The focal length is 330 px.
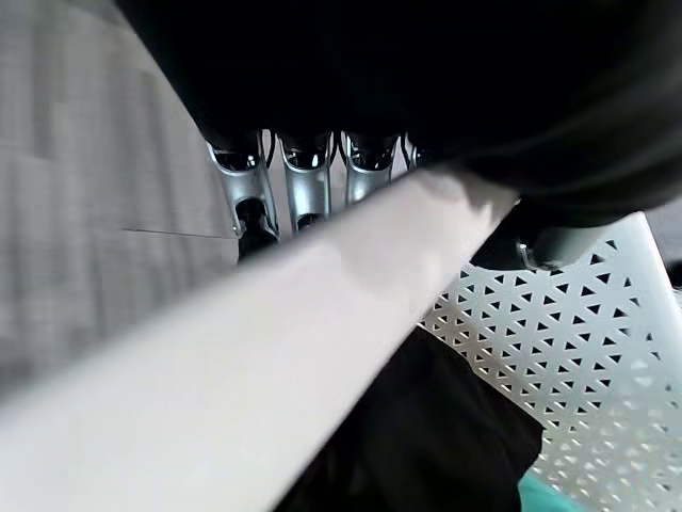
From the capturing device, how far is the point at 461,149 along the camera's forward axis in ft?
0.206

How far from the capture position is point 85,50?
0.692m

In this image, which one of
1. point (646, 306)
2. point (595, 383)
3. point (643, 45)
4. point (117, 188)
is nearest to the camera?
point (643, 45)

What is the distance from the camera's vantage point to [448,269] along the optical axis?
0.238 feet

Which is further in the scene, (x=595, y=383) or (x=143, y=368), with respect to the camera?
(x=595, y=383)

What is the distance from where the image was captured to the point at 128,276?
611 mm

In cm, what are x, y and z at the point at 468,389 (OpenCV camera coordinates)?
(7.1, 6.8, 19.8)

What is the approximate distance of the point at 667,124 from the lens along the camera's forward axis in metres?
0.050

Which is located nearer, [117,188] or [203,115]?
[203,115]

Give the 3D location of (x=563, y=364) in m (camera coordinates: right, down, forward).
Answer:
(0.130, 0.054, 0.202)

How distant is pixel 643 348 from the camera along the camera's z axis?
0.558 feet

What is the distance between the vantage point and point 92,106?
0.667m

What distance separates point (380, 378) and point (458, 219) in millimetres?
114

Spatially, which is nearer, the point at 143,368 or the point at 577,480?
the point at 143,368

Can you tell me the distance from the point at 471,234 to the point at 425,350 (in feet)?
0.438

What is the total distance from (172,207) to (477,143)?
2.530ft

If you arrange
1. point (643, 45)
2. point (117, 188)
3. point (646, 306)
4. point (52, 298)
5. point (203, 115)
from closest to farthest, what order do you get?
point (643, 45) < point (203, 115) < point (646, 306) < point (52, 298) < point (117, 188)

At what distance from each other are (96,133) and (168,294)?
348 mm

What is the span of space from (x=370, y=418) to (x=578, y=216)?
0.121 m

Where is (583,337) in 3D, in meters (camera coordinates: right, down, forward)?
(0.132, 0.035, 0.187)

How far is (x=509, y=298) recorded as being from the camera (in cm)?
20.7

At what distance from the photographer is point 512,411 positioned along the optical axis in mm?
215

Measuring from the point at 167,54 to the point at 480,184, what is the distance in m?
0.068
